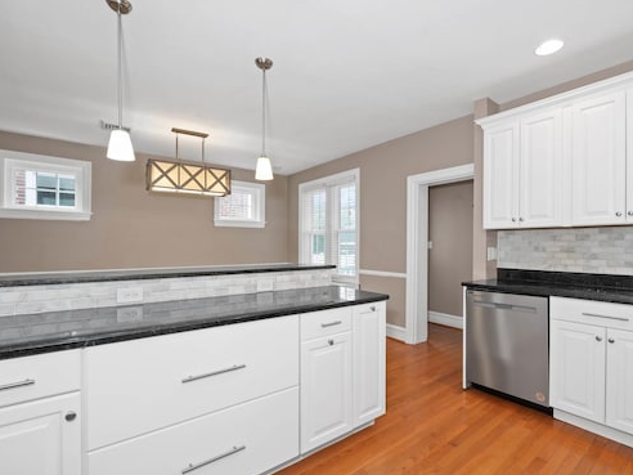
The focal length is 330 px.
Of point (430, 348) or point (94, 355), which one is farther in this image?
point (430, 348)

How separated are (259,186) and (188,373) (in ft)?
16.1

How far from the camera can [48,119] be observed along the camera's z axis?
12.5ft

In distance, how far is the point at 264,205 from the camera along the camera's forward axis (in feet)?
20.3

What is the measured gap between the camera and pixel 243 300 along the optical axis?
2.04m

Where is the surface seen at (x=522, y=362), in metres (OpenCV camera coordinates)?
(1.58, 0.95, 2.37)

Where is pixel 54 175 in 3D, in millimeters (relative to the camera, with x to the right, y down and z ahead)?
(-3370, -786, 4510)

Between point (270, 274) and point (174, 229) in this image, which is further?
point (174, 229)

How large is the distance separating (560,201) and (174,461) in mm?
2972

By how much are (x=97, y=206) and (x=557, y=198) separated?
5.38 m

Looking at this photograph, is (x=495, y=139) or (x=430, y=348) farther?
(x=430, y=348)

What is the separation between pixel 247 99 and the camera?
3256 mm

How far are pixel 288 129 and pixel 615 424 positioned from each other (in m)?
3.95

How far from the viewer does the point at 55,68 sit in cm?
276

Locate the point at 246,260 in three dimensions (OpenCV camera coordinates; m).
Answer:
(-1.25, 0.43, 6.02)

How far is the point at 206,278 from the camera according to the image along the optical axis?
2128mm

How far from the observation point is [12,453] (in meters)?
1.17

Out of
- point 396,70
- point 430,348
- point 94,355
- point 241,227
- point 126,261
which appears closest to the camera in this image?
point 94,355

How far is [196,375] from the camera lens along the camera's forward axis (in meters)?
1.51

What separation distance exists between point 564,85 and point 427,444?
3065 millimetres

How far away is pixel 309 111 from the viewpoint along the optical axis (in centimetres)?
350

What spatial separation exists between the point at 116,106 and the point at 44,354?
3.04 metres

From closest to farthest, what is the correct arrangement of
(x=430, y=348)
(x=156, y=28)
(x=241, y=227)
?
(x=156, y=28) → (x=430, y=348) → (x=241, y=227)
